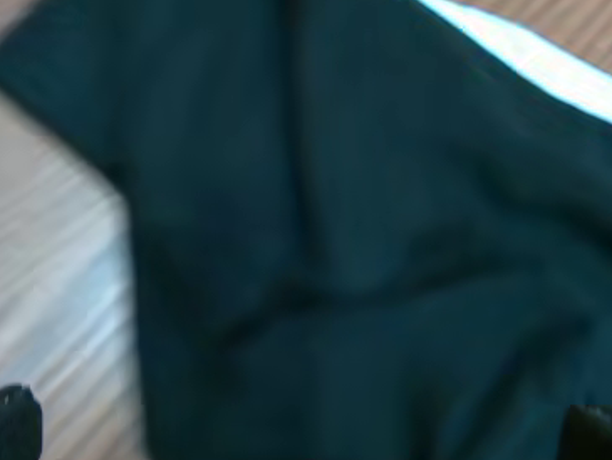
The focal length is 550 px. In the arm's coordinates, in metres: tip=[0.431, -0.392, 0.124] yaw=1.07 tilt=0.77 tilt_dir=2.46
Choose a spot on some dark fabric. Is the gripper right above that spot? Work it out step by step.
Dark fabric: at (441, 262)
Where the gripper would land: (246, 402)
Offset right in the picture ≈ 0.083 m
Offset up in the picture ≈ 0.059 m
Picture right, in the arm's axes = (cos(yaw), sin(yaw)) = (cos(1.07), sin(1.07)) = (0.480, 0.877)
Picture up, in the arm's axes = (-sin(yaw), cos(yaw)) = (-0.877, 0.480)
Move = offset right × picture right + offset up × picture up = 0.083 × (0.480, 0.877) + 0.059 × (-0.877, 0.480) = (-0.012, 0.101) m
Target = tip + move = (0.431, -0.392) + (-0.012, 0.101) = (0.419, -0.291) m
Distance to move = √((-0.012)² + 0.101²) = 0.102 m
Lined up (within 0.02 m)? 0.102 ≥ 0.02, so no
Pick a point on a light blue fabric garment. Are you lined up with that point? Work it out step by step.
Light blue fabric garment: at (575, 81)
Where the gripper would land: (246, 402)
Offset right in the picture ≈ 0.163 m
Offset up in the picture ≈ 0.159 m
Picture right, in the arm's axes = (cos(yaw), sin(yaw)) = (cos(1.07), sin(1.07)) = (0.480, 0.877)
Picture up, in the arm's axes = (-sin(yaw), cos(yaw)) = (-0.877, 0.480)
Move = offset right × picture right + offset up × picture up = 0.163 × (0.480, 0.877) + 0.159 × (-0.877, 0.480) = (-0.061, 0.219) m
Target = tip + move = (0.431, -0.392) + (-0.061, 0.219) = (0.370, -0.173) m
Distance to move = √((-0.061)² + 0.219²) = 0.227 m
Lined up (within 0.02 m)? 0.227 ≥ 0.02, so no
